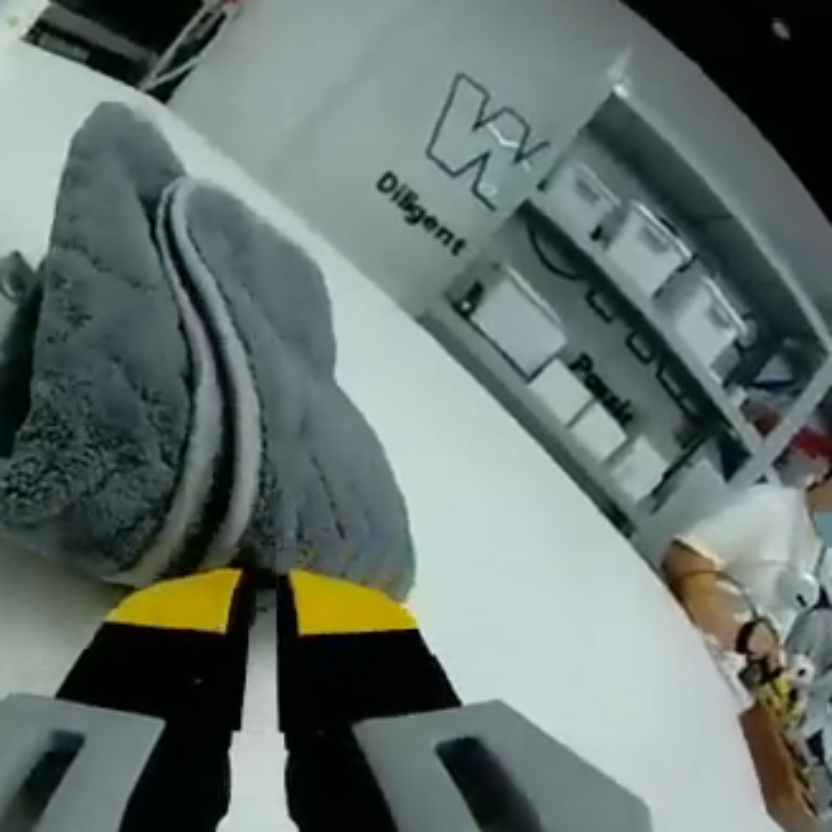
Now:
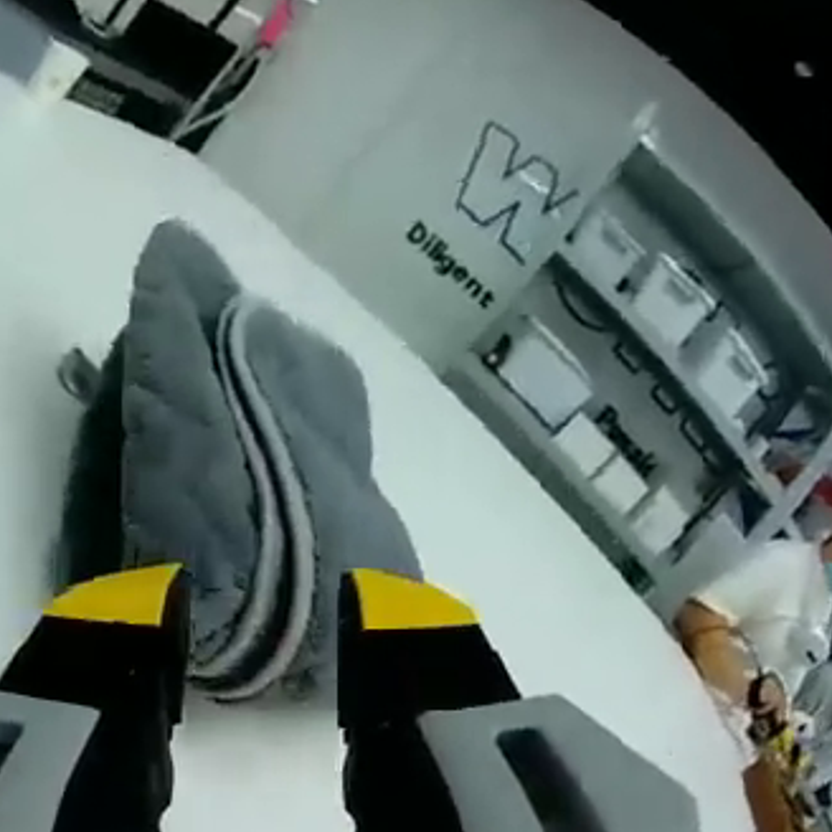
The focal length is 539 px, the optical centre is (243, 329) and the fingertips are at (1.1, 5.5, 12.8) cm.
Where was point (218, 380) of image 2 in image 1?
[155, 249]
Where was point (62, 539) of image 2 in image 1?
out of view
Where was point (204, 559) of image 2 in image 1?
[128, 427]
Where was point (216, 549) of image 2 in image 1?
[143, 417]
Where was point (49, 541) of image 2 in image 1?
out of view
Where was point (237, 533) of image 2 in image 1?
[167, 399]
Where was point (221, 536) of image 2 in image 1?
[149, 402]
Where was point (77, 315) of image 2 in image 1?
[19, 230]
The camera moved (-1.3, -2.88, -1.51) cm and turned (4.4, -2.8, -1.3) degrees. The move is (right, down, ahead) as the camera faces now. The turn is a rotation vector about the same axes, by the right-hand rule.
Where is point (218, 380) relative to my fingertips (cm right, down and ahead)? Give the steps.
In image 1: (155, 249)
Lens distortion: small
With the camera's turn undone = (155, 249) rotated by (-4.4, 2.8, 1.3) degrees = (184, 290)
Parallax in y = 290 − 380 = -90 px
Pixels from centre = 290 − 329 = -39 px
Depth = (focal length × move down − pixels from centre × move ahead) ÷ parallax = (539 × (-2.88) − (-39) × (-1.51)) ÷ (-90) = (-1552.32 − 58.89) ÷ (-90) = -1611.21 ÷ (-90) = 17.9 cm
Right of the camera = (x − centre x) × depth ÷ focal length = (218 − 243) × 17.9 ÷ 539 = -0.8 cm
Down from the camera = (y − centre y) × depth ÷ focal length = (380 − 329) × 17.9 ÷ 539 = 1.7 cm
From the fingertips = (right, down, depth) − fingertips = (-0.8, 1.7, 17.9) − (1.1, 5.5, 12.8) = (-1.9, -3.8, 5.1) cm
Between the fingers? no
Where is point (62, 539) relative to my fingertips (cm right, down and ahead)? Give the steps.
In image 1: out of view, so can't triangulate
Estimated depth ≈ 18.0 cm
Right of the camera ≈ -6.7 cm
Down from the camera ≈ 7.8 cm
From the fingertips = (right, down, depth) − fingertips = (-6.7, 7.8, 18.0) − (1.1, 5.5, 12.8) = (-7.8, 2.3, 5.2) cm
Between the fingers? no
